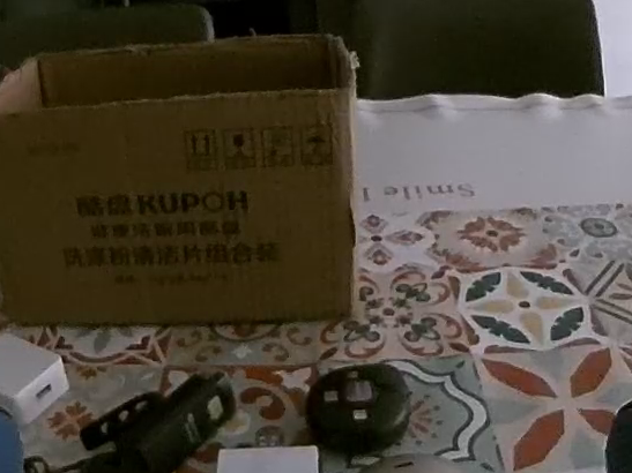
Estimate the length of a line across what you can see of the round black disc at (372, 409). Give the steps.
True span ≈ 5.4 cm
Edges: (305, 416), (412, 406)
Apparent span = √((412 − 305)² + (416 − 406)²) = 107 px
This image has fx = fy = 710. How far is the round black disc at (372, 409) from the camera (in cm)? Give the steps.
Distance from the camera = focal length × true span ÷ apparent span = 710 × 5.4 ÷ 107 = 35.8 cm
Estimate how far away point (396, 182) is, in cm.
63.8
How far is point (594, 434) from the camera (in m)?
0.34
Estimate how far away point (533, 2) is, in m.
0.98
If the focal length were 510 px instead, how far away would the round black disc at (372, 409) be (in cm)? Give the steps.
Distance from the camera = focal length × true span ÷ apparent span = 510 × 5.4 ÷ 107 = 25.7 cm
